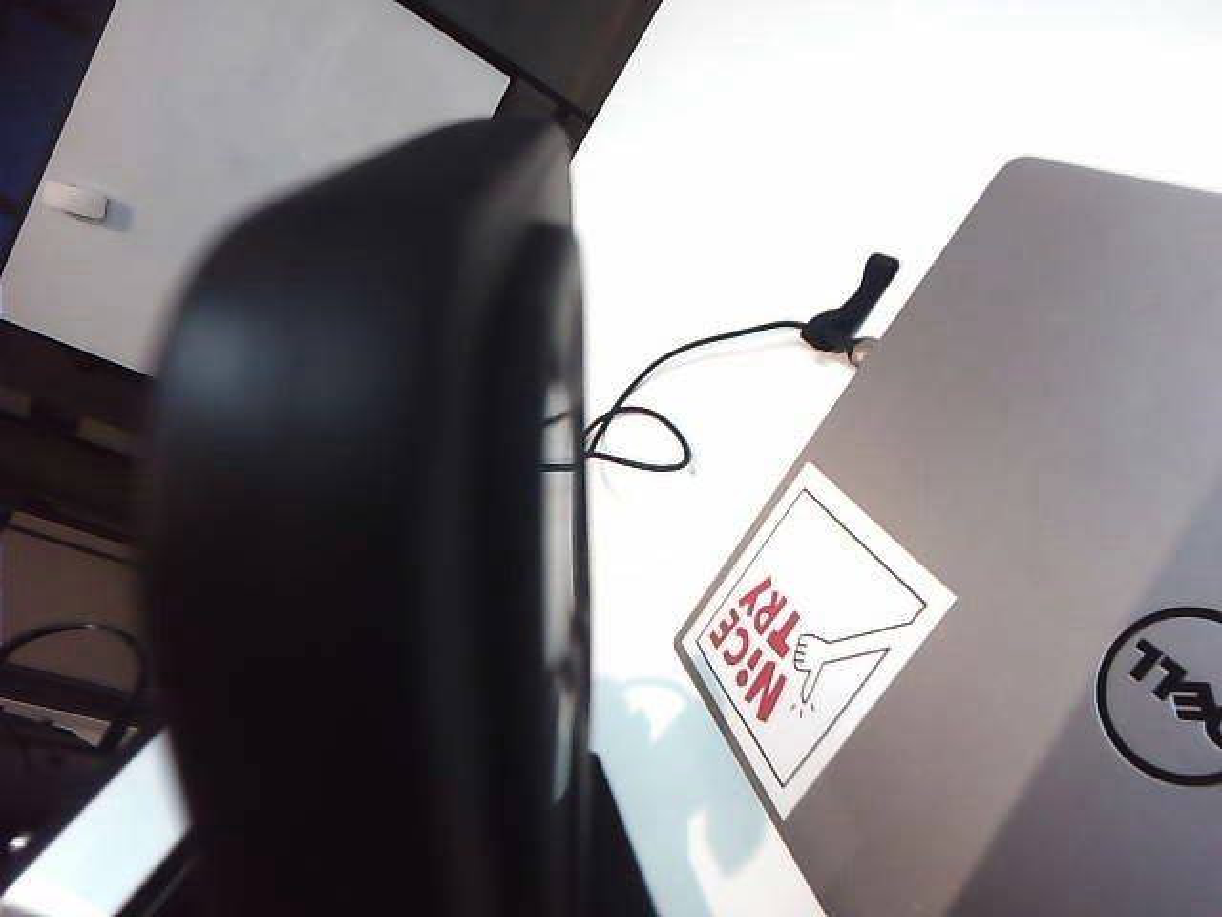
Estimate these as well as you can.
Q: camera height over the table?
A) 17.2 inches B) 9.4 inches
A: B) 9.4 inches
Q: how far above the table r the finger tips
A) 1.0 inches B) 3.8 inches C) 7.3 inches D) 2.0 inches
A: C) 7.3 inches
